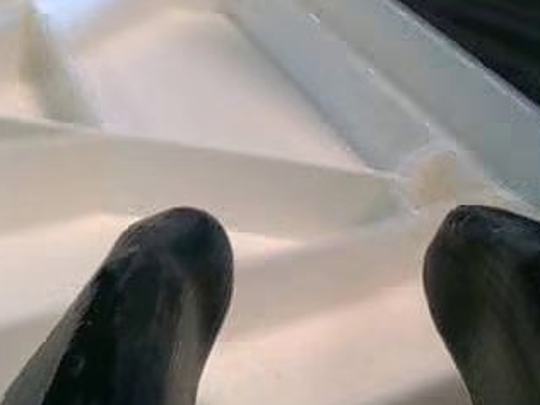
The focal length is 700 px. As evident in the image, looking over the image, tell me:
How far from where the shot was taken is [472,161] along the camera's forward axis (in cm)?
24.4

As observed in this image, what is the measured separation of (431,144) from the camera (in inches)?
9.38

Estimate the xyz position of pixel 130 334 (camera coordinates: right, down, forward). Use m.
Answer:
(-0.013, 0.013, 0.067)

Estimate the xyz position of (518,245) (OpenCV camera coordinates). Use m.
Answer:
(0.029, 0.005, 0.080)

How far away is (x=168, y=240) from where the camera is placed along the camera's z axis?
0.281 ft

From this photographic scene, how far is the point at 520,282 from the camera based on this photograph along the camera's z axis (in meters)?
0.075

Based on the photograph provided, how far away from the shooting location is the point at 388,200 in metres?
0.214

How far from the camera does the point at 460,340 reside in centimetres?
9.1

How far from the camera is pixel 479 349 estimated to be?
8.4 centimetres

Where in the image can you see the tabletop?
(147, 70)

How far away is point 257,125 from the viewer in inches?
10.80

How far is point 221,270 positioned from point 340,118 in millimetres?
189
